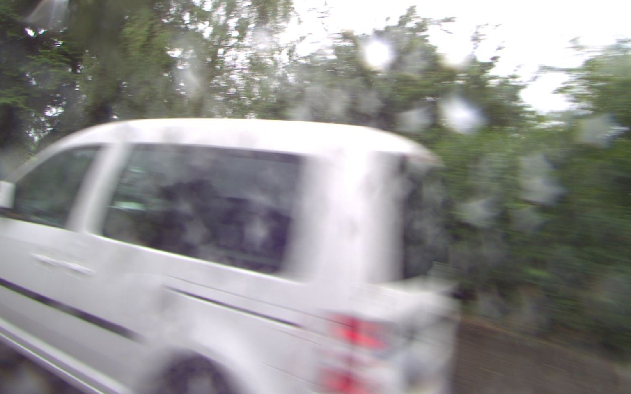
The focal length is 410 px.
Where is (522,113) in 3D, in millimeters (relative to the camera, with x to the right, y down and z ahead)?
(3668, -1429, 7348)

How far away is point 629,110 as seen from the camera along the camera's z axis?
5.07 metres

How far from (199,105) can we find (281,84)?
208 cm

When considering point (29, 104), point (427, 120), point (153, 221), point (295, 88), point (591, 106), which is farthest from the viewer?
point (29, 104)

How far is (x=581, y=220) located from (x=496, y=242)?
933 millimetres

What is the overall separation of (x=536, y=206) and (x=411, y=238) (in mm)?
3144

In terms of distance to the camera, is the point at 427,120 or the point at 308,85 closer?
the point at 308,85

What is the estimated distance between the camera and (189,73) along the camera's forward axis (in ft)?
28.6

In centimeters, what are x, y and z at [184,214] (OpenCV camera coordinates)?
(-68, 8, 206)

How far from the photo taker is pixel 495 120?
769 cm

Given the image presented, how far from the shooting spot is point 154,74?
31.7ft

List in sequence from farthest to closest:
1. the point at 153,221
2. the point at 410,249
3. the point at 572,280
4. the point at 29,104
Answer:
the point at 29,104 → the point at 572,280 → the point at 410,249 → the point at 153,221

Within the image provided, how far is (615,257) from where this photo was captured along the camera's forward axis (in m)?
4.33

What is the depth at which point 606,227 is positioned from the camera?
15.1ft

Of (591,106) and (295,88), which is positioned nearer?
(591,106)

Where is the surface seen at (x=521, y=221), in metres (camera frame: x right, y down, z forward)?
(2.49, 0.29, 5.02)

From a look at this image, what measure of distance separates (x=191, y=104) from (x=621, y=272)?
744cm

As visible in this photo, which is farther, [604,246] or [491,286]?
[491,286]

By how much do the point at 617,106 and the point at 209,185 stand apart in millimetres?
5314

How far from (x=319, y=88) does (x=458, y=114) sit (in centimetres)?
505

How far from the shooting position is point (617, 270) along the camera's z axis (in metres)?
4.30

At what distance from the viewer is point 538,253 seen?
16.1ft

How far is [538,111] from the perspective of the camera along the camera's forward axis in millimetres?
7797
